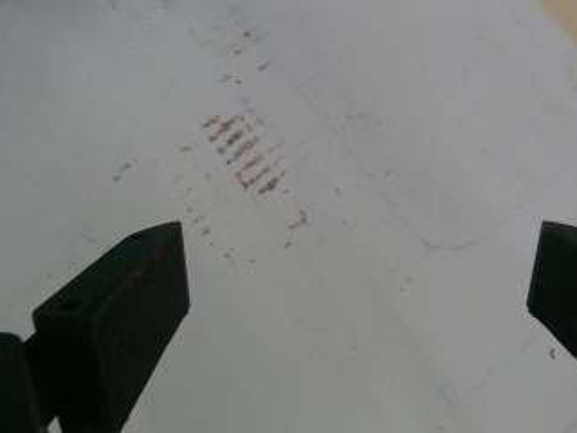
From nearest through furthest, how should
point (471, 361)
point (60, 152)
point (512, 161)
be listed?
point (471, 361), point (512, 161), point (60, 152)

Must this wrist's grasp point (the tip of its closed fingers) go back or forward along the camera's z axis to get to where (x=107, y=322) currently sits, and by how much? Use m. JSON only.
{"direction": "back", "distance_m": 0.045}

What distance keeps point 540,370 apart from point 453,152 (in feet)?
0.522

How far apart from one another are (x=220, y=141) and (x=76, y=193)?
0.108 m

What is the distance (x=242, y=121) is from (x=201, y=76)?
50mm

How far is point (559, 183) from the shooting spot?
269 mm

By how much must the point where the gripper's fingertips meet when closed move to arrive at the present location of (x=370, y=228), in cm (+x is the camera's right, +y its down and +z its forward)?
(4.0, 0.2, 16.0)

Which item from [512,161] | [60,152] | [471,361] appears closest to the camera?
[471,361]

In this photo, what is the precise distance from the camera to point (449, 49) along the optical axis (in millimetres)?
298

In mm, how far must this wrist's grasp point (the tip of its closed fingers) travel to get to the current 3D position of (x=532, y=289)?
49

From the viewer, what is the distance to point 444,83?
292 mm

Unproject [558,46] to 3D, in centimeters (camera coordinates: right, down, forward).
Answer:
(21.5, -13.6, 29.4)

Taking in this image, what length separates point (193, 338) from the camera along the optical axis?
0.860 feet

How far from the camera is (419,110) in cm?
28.8

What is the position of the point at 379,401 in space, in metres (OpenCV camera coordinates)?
(0.058, 0.118, 0.246)

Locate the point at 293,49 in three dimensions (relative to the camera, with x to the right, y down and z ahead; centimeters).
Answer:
(0.4, -13.0, 30.5)

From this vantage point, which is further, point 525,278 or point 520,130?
point 520,130

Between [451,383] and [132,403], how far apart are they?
0.229 meters

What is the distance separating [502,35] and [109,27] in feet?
1.022

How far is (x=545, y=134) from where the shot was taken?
278 millimetres

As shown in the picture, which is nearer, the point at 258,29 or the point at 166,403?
the point at 166,403

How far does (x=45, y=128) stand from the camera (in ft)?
0.989

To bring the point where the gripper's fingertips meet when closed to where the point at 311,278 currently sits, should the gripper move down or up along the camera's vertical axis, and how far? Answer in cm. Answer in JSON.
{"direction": "down", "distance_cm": 3.6}

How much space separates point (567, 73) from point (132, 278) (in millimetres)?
349

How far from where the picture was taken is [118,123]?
0.299 meters

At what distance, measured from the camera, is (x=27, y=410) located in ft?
0.171

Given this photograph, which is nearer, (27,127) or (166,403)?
(166,403)
